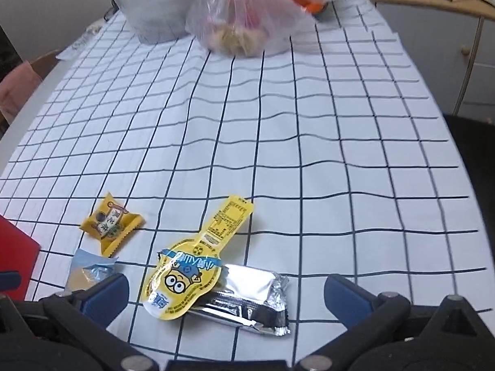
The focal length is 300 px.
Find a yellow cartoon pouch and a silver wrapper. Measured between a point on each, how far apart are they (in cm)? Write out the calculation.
Yellow cartoon pouch: pixel (187, 271), depth ~ 23.0 cm
Silver wrapper: pixel (249, 297), depth ~ 21.9 cm
Difference in the image plane ~ 5.0 cm
Depth difference = 23.0 - 21.9 = 1.1 cm
Distance = sqrt(difference in the image plane**2 + depth difference**2) = sqrt(5.0**2 + 1.1**2) = 5.1 cm
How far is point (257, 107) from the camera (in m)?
0.360
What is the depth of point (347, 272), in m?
0.230
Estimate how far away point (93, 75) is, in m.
0.537
